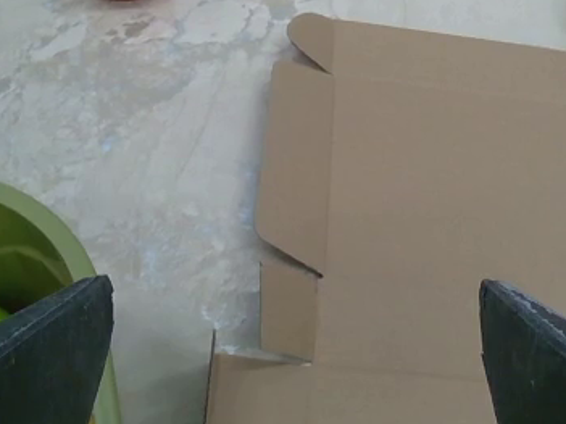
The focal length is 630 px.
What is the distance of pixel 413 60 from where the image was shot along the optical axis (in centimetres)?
53.3

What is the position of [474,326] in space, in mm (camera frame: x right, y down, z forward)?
(133, 79, 429)

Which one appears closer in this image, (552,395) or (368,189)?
(552,395)

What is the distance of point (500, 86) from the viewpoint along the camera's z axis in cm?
52.9

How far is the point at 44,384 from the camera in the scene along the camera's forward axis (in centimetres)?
11.5

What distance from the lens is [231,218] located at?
45.4cm

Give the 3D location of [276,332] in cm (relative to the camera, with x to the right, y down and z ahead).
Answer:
(-0.3, 7.2, 38.2)

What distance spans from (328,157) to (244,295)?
0.128 m

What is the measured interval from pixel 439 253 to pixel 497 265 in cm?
4.4

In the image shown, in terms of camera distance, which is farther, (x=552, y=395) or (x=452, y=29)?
(x=452, y=29)

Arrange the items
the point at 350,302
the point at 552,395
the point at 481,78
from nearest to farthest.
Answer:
the point at 552,395, the point at 350,302, the point at 481,78

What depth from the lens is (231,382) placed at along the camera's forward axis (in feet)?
1.309

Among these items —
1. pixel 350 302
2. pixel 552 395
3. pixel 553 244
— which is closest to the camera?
pixel 552 395

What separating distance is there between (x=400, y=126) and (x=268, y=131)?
0.112 metres

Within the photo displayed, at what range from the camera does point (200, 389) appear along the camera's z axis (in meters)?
0.400

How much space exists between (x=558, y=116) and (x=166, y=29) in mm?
340

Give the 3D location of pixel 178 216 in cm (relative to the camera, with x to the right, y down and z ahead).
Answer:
(-7.3, 0.3, 45.1)

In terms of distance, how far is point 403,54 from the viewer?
0.535 meters

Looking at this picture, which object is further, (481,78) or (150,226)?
(481,78)

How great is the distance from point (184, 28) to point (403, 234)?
0.252 meters

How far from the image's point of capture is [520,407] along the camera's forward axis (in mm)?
116

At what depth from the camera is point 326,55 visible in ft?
1.733

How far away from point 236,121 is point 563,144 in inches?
10.64
